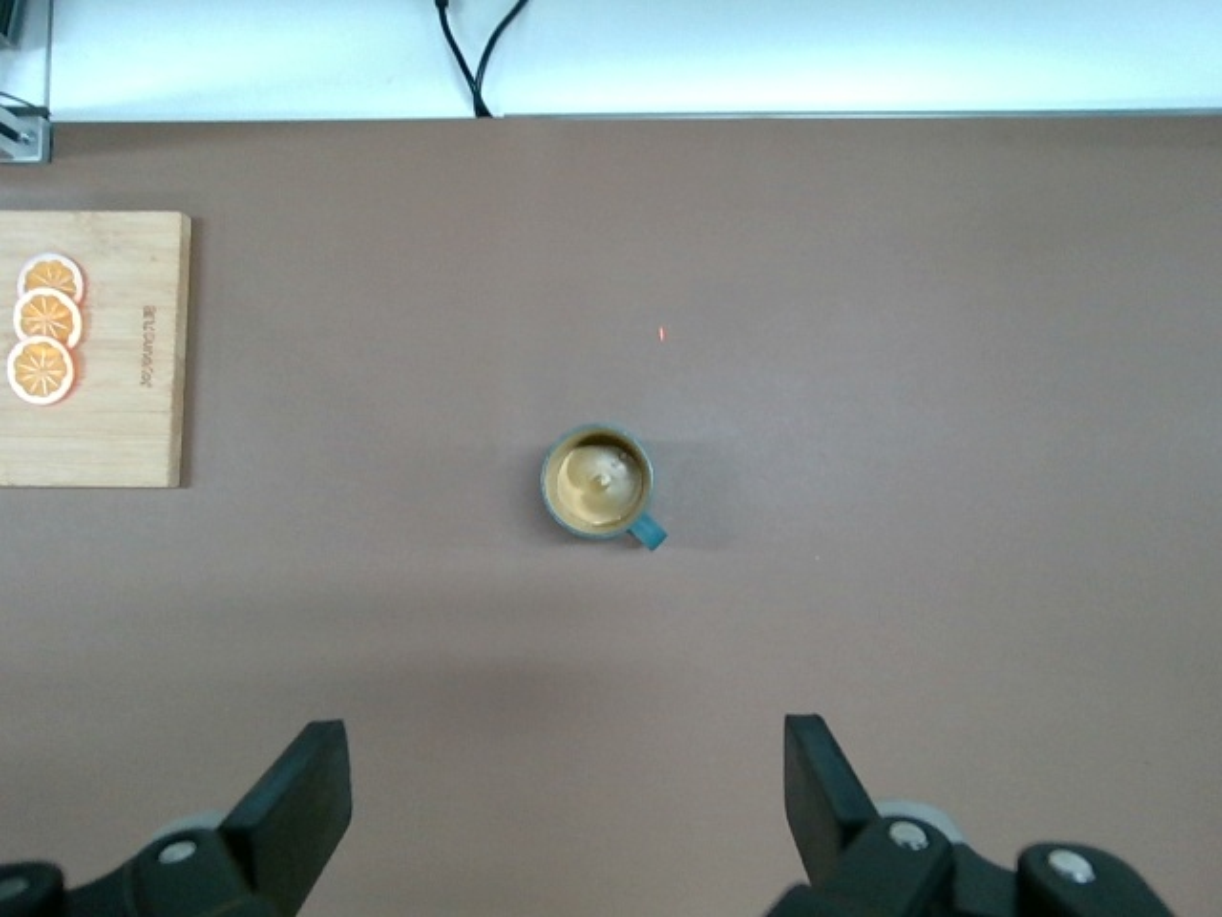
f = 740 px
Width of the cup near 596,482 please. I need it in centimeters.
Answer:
I'd say 9.1 cm.
